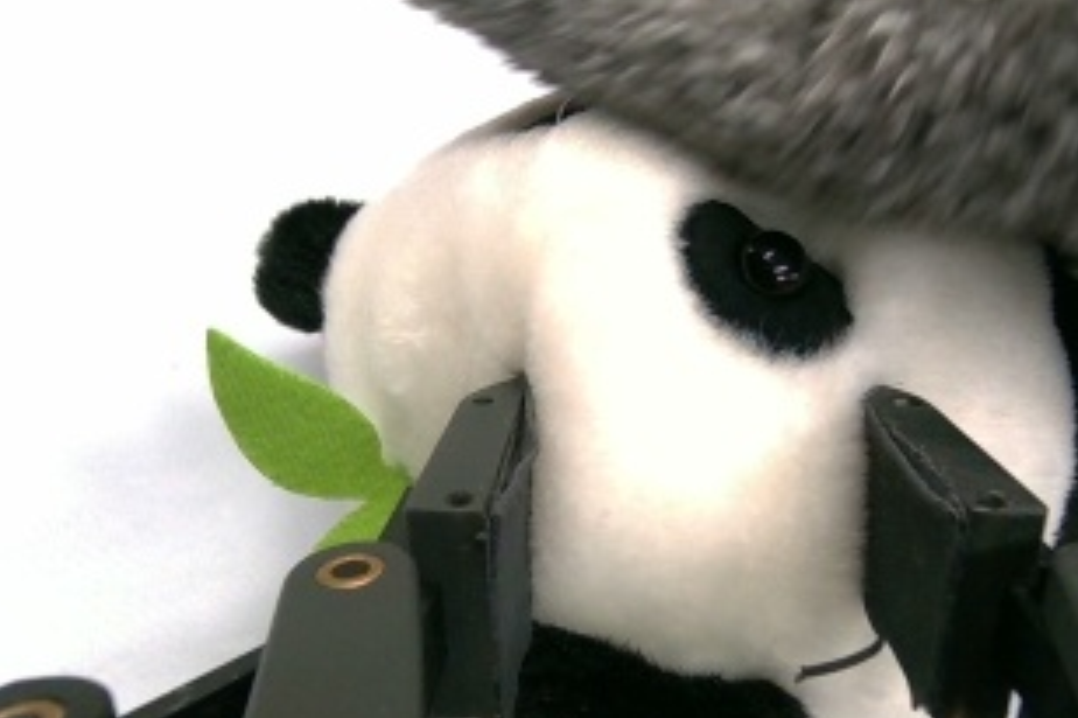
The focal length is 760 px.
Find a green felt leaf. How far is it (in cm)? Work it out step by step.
Pixel: (306, 436)
Edges: (216, 391), (393, 483)
Size in pixels = √((393 − 216)² + (483 − 391)²) = 199 px
Actual size ≈ 3.1 cm
Depth = focal length × actual size / size in pixels = 760 × 3.1 / 199 = 11.8 cm
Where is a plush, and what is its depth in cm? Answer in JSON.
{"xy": [701, 309], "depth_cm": 9.7}
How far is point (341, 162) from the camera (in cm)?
22.3
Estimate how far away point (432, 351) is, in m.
0.118
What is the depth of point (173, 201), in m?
0.192
